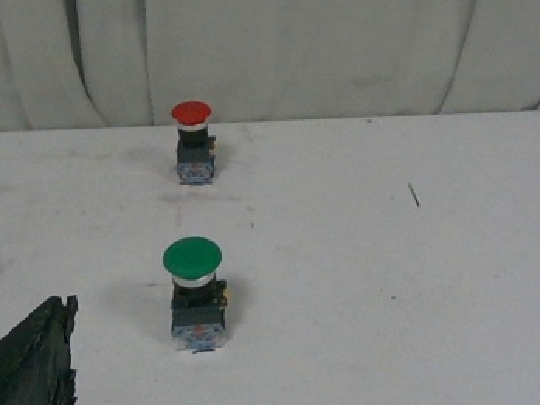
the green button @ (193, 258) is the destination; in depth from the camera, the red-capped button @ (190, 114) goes closer
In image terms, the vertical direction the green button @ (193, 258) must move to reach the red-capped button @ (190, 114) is up.
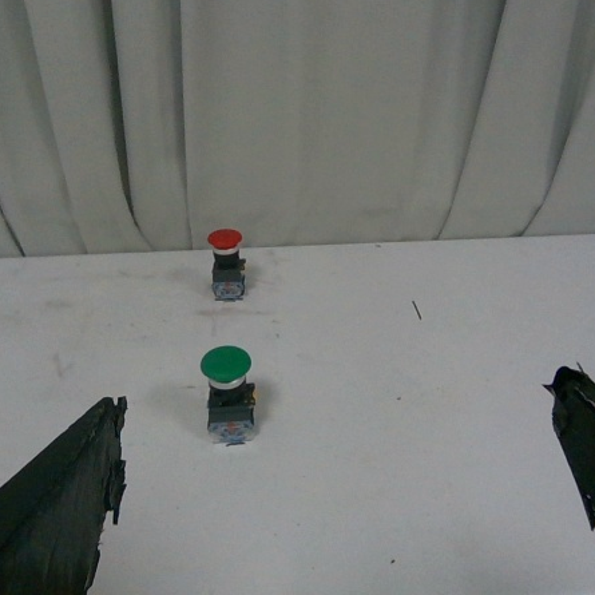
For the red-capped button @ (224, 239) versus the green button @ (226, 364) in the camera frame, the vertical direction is up.
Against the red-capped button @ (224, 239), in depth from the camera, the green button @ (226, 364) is closer.
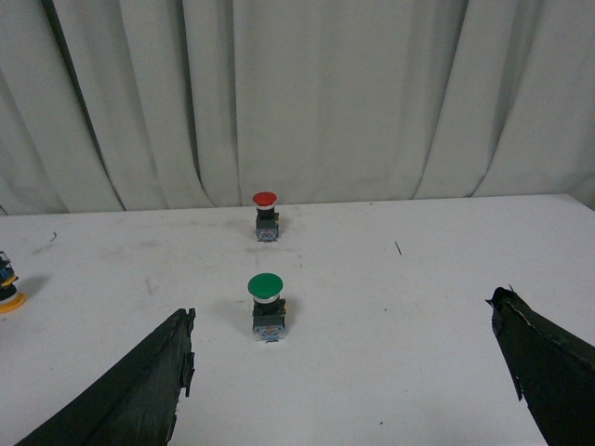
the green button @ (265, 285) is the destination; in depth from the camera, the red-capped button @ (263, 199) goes closer
